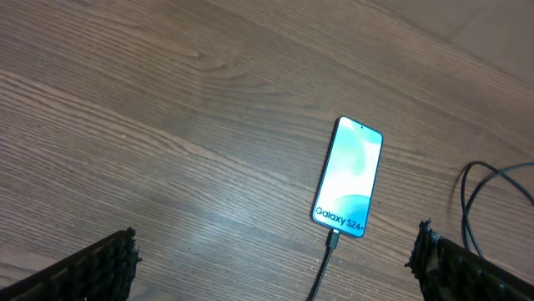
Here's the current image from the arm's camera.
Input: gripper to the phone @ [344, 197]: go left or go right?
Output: Right
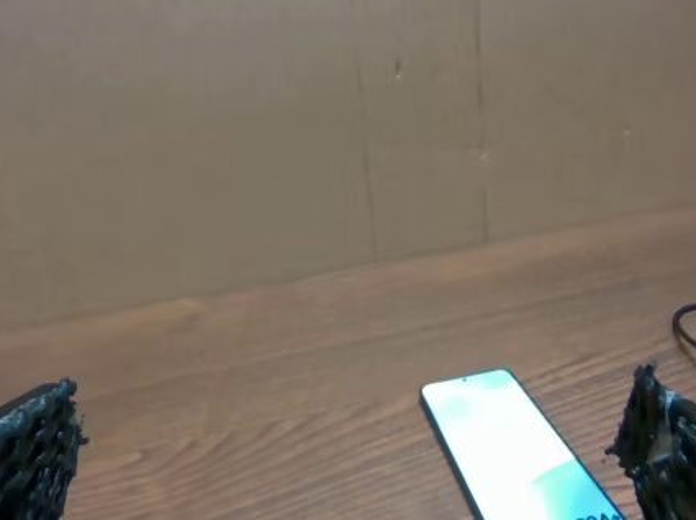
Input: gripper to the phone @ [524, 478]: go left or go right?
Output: Right
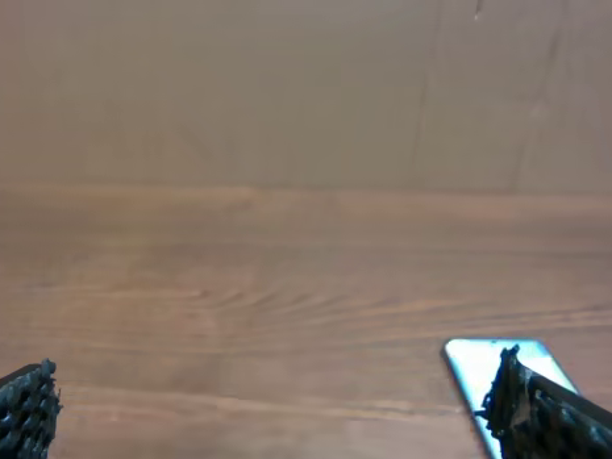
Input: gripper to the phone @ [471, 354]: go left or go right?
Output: Right
